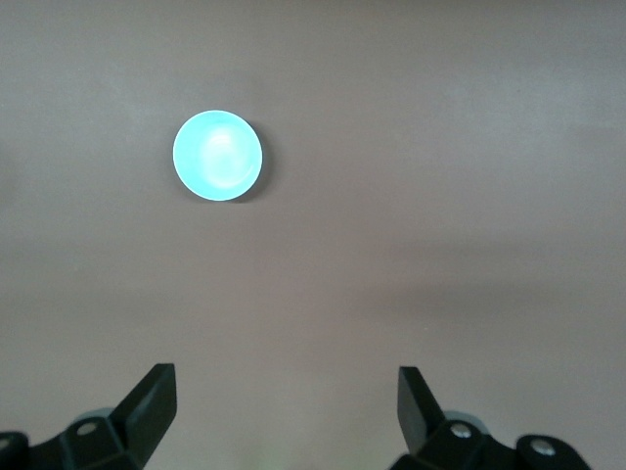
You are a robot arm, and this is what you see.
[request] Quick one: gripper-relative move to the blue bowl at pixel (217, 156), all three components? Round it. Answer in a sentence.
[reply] The TCP reaches the blue bowl at pixel (217, 156) after a tool-frame translation of 5 inches left, 5 inches up and 16 inches forward.
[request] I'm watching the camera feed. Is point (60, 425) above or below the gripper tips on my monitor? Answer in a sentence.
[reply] Point (60, 425) appears below the gripper tips in the image.
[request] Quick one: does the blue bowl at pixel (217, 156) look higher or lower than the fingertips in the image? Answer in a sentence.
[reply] The blue bowl at pixel (217, 156) is higher in the image.
